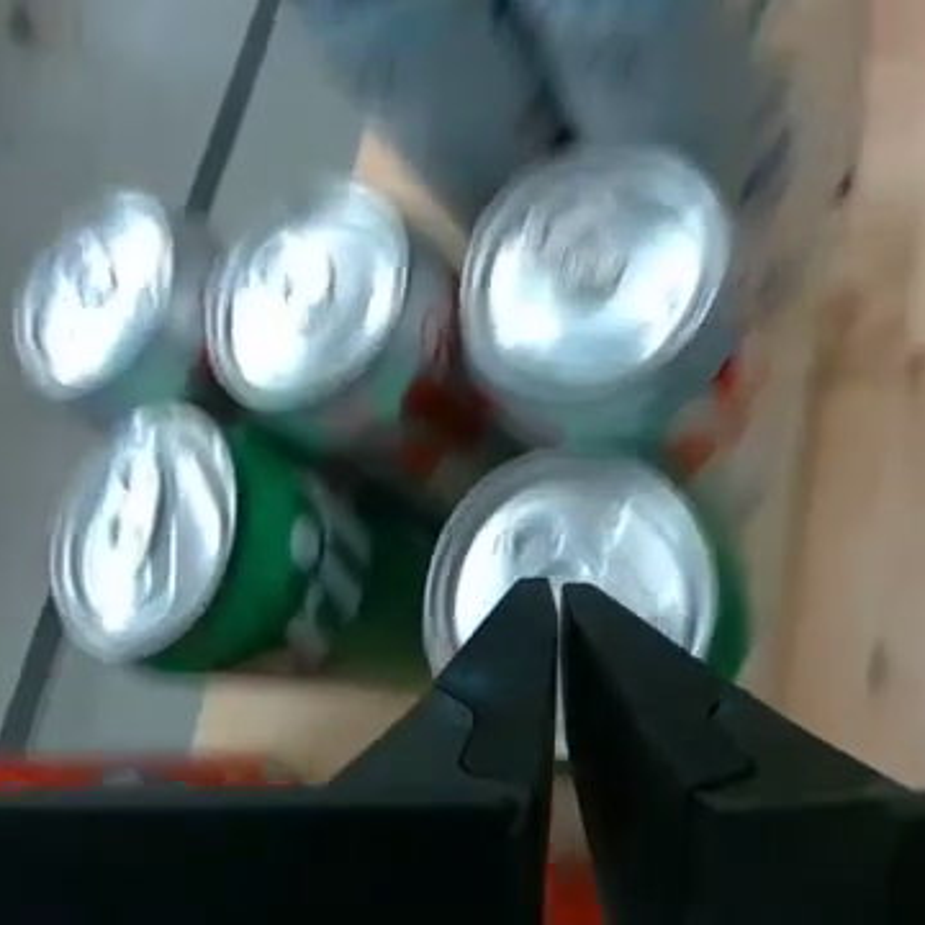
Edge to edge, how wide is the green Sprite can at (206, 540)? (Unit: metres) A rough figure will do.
~0.07m
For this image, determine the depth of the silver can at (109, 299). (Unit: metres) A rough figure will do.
~0.21m
